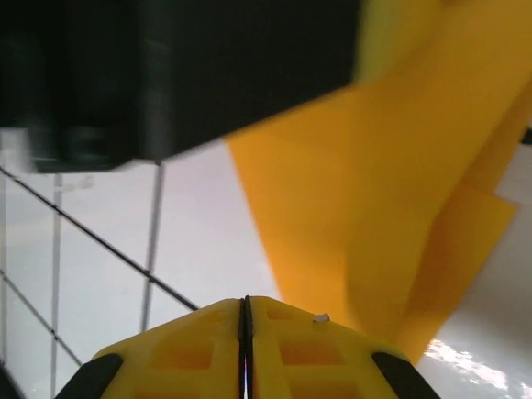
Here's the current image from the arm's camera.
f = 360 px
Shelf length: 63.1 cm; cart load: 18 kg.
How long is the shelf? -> 63.1 cm
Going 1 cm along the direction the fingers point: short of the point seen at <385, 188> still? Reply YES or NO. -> YES.
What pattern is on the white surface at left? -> Dark crossing lines
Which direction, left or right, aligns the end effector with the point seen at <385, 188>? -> Right.
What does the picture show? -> A close, blurry view shows yellow gripper fingers near a yellow-orange sheet-like object, with a dark object above and a white surface crossed by dark lines.
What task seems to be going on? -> The gripper seems to be reaching toward or handling the yellow-orange sheet-like object.
